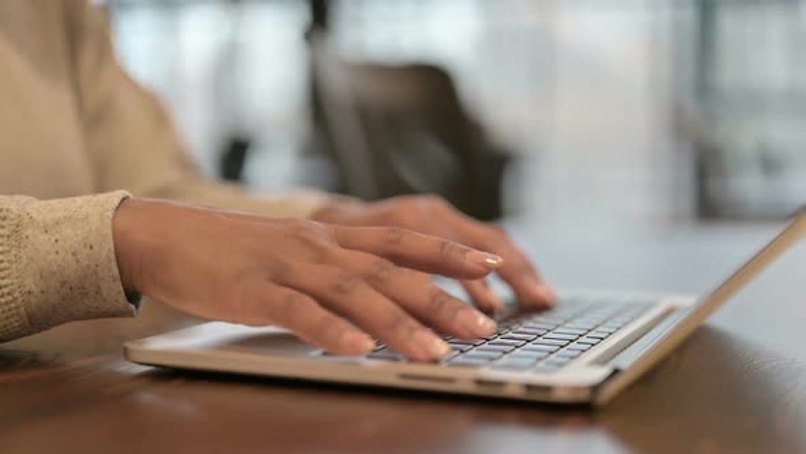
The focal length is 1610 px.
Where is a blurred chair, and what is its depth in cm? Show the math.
Position in the image: (403, 133)
Opposite edges: (312, 70), (500, 196)
Size in pixels = √((500 - 312)² + (196 - 70)²) = 226 px
Physical size ≈ 46.4 cm
Distance from the camera = focal length · physical size / size in pixels = 1610 · 46.4 / 226 = 330.5 cm
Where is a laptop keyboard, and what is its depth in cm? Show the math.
Position in the image: (537, 337)
Opposite edges: (368, 356), (649, 306)
Size in pixels = √((649 - 368)² + (356 - 306)²) = 285 px
Physical size ≈ 14.6 cm
Distance from the camera = focal length · physical size / size in pixels = 1610 · 14.6 / 285 = 82.5 cm
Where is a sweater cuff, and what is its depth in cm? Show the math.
Position in the image: (68, 261)
Opposite edges: (63, 322), (75, 197)
Size in pixels = √((75 - 63)² + (322 - 197)²) = 126 px
Physical size ≈ 6.4 cm
Distance from the camera = focal length · physical size / size in pixels = 1610 · 6.4 / 126 = 81.8 cm
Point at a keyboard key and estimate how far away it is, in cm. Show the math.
Position in the image: (514, 364)
Opposite edges: (492, 365), (536, 363)
Size in pixels = √((536 - 492)² + (365 - 363)²) = 44 px
Physical size ≈ 2.0 cm
Distance from the camera = focal length · physical size / size in pixels = 1610 · 2.0 / 44 = 73.2 cm
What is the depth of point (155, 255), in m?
0.82
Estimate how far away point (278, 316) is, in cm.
78.9
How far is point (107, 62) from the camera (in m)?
1.40
